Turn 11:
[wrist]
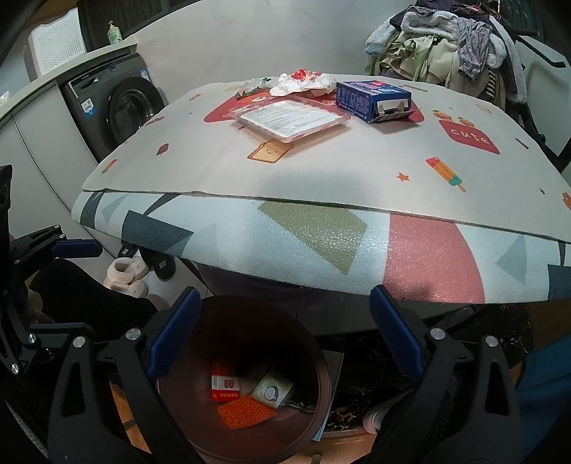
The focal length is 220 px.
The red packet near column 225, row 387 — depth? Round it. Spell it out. thirty-four centimetres
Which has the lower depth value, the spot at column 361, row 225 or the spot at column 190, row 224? the spot at column 361, row 225
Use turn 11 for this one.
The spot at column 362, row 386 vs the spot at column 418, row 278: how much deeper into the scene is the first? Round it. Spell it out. thirty centimetres
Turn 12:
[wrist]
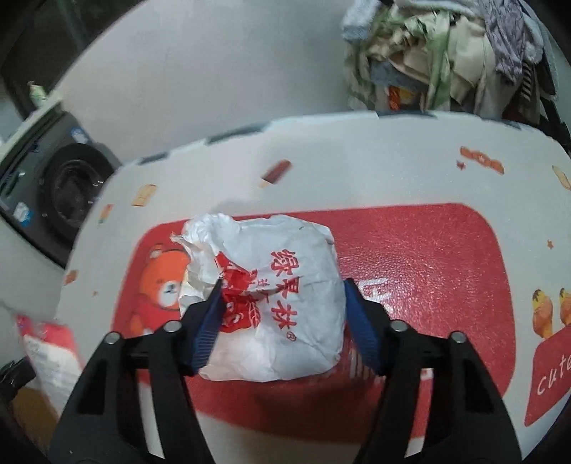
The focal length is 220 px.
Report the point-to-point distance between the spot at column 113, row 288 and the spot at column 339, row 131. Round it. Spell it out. thirty-three centimetres
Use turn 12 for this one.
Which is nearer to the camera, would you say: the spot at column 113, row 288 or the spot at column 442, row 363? the spot at column 442, row 363
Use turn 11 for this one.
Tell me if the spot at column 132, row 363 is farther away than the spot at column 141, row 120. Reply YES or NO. NO
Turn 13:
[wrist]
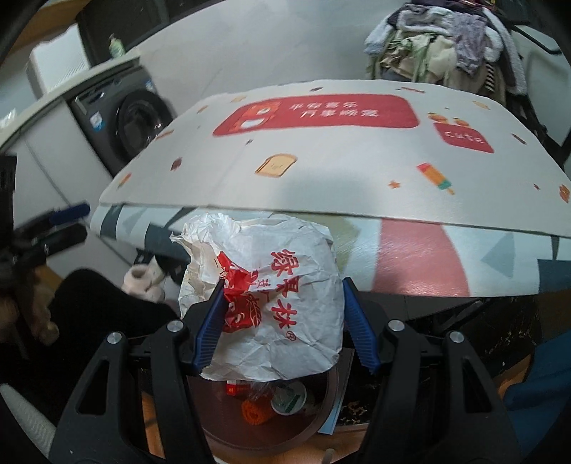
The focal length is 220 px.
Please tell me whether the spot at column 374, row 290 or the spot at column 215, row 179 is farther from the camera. the spot at column 215, row 179
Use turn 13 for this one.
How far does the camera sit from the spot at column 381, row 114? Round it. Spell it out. thirty centimetres
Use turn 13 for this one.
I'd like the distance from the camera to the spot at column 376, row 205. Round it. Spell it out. eighteen centimetres
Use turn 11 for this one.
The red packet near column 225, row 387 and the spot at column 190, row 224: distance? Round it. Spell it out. thirty-six centimetres
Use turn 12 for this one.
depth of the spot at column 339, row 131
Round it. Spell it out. twenty-four centimetres
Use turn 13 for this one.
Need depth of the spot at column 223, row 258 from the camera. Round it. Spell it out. eleven centimetres
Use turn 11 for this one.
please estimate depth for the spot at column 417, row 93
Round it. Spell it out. thirty-three centimetres
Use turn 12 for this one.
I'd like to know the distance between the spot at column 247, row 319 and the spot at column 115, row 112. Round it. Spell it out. one hundred twelve centimetres
